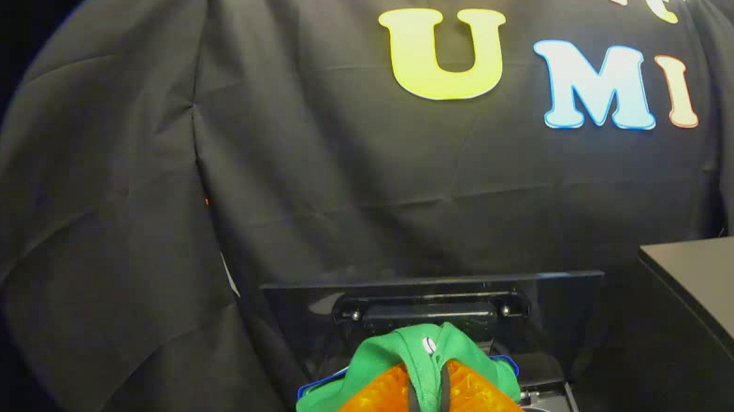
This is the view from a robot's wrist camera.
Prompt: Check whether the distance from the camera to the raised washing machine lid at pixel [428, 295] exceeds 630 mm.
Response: No.

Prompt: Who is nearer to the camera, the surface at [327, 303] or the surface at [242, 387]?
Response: the surface at [327, 303]

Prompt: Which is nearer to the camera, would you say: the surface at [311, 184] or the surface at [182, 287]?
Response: Should be the surface at [182, 287].

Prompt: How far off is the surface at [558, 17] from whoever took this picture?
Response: 597 mm or so.

